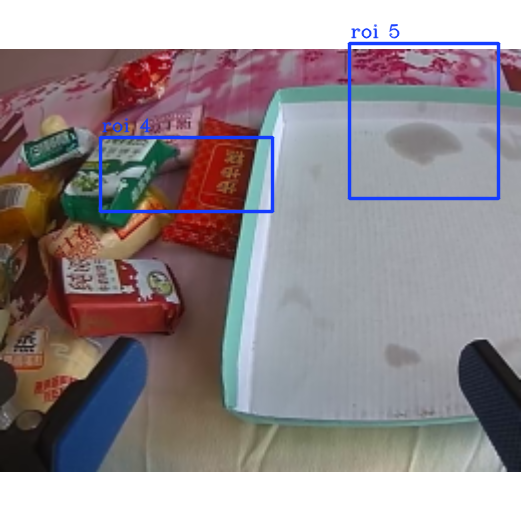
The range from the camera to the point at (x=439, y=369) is 7 inches.
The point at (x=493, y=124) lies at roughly 10 inches from the camera.
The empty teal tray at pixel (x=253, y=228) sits 8 inches from the camera.
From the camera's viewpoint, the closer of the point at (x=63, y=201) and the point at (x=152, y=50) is the point at (x=63, y=201).
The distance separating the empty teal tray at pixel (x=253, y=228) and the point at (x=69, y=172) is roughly 8 inches.
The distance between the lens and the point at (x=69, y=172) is 12 inches.
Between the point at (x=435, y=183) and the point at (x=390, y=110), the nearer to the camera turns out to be the point at (x=435, y=183).
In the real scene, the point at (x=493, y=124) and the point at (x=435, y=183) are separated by 4 inches, point to point.
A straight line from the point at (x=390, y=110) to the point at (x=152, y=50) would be 15 inches long.
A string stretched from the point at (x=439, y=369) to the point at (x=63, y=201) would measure 9 inches.
